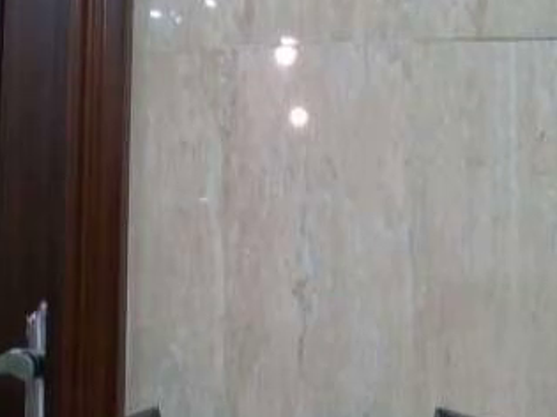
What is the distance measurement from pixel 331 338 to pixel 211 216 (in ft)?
0.421

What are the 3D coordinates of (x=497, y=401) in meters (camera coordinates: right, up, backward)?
(0.177, -0.118, -0.456)

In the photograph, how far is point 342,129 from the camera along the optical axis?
0.488 m

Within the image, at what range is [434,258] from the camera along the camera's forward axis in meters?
0.471

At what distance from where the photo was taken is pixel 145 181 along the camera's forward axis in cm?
49.6

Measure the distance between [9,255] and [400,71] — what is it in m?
0.423

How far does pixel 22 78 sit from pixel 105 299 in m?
0.260

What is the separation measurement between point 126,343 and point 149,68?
18.3cm

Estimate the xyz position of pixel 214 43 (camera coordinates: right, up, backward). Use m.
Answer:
(-0.057, 0.109, -0.504)

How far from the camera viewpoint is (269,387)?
0.470 meters

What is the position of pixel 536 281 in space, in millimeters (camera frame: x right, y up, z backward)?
(210, -45, -464)

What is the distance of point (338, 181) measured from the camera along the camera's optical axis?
484 mm

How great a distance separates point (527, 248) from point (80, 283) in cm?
37.4

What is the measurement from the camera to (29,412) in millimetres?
560

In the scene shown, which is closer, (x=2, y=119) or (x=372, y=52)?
(x=372, y=52)

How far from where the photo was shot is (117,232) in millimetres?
471

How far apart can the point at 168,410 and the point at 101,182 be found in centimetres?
15.6

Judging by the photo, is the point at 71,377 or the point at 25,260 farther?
the point at 25,260

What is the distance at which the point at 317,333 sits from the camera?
472 millimetres

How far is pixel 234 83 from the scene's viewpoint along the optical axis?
1.638 feet

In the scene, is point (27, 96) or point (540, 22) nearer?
point (540, 22)
